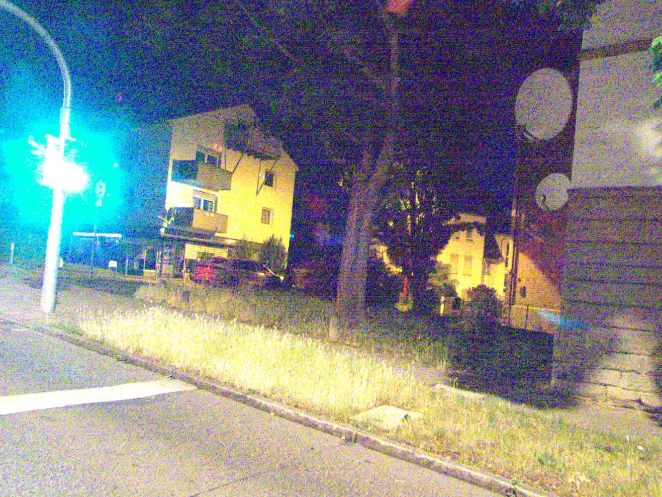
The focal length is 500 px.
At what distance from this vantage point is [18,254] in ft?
87.4

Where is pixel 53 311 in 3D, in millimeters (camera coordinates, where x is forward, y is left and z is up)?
(9925, 5156, -1150)

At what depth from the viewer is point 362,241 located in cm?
1209

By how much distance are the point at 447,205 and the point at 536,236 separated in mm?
4094

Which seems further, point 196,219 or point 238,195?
point 238,195

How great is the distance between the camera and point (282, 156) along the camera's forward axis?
38.2 m

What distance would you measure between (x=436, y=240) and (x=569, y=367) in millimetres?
14865

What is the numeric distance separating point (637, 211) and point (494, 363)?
3.39 metres

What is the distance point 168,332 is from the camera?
7742mm

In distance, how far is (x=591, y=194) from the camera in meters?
6.85

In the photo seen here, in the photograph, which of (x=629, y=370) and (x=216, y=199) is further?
(x=216, y=199)

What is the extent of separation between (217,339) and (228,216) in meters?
27.6

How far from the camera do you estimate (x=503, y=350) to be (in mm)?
9973

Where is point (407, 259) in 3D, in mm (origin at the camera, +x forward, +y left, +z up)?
(23421, -3677, -509)

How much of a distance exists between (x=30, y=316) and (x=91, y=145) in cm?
2981

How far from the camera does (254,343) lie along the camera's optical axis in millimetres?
7830

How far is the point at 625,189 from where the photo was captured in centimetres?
659

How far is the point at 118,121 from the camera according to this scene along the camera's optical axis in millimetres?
36249

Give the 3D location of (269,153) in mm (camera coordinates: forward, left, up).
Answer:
(34440, 4005, 6077)

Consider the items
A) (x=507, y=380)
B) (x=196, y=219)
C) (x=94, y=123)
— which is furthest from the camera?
(x=94, y=123)

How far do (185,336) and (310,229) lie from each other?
205 ft

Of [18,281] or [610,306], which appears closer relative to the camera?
[610,306]

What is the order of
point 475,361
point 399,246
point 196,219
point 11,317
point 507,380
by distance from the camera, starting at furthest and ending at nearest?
point 196,219
point 399,246
point 11,317
point 475,361
point 507,380
